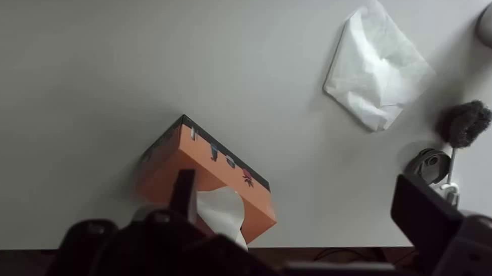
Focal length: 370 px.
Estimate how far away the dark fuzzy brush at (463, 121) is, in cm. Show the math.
True size ≈ 6.8 cm
Edge pixels: (450, 108), (477, 135)
Apparent size = √((477 - 450)² + (135 - 108)²) = 38 px
Distance from the camera = focal length · true size / apparent size = 370 · 6.8 / 38 = 66.2 cm
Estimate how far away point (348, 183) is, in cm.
78.9
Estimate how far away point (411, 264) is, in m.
1.911
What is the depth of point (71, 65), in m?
0.611
